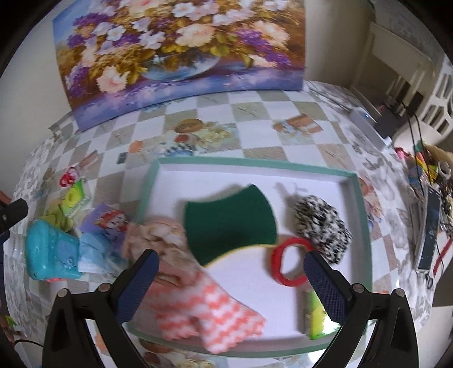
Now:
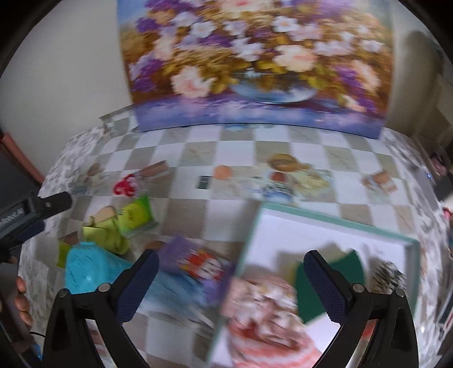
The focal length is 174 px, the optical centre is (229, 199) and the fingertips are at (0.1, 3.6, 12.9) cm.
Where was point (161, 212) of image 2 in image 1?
[92, 190]
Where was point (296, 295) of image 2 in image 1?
[185, 233]
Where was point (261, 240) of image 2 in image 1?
[163, 193]
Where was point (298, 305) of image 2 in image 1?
[187, 242]
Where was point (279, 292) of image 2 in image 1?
[166, 230]
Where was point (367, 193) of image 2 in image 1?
[279, 136]
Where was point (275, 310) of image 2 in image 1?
[164, 248]
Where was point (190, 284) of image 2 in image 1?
[105, 238]
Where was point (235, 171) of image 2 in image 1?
[145, 143]
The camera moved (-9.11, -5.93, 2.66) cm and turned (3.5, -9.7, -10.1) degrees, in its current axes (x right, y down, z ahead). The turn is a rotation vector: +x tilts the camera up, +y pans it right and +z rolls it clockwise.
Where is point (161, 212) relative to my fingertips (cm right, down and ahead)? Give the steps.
In image 1: (92, 190)
Lens distortion: too large to triangulate
Depth by eye ≈ 25.3 cm
Right of the camera ≈ -10.5 cm
Down from the camera ≈ 2.1 cm
From the fingertips = (right, down, depth) - fingertips = (-10.5, 2.1, 25.3) - (0.1, 3.6, 12.9) = (-10.6, -1.5, 12.4) cm
If I closed now, would that point be between the fingertips? no
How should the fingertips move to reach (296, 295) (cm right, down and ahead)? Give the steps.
In image 1: (185, 233)
Lens distortion: too large to triangulate
Depth by eye ≈ 15.3 cm
Right of the camera ≈ 7.0 cm
Down from the camera ≈ 10.1 cm
From the fingertips = (right, down, depth) - fingertips = (7.0, 10.1, 15.3) - (0.1, 3.6, 12.9) = (6.9, 6.5, 2.4) cm
If I closed now, would that point be between the fingertips? no
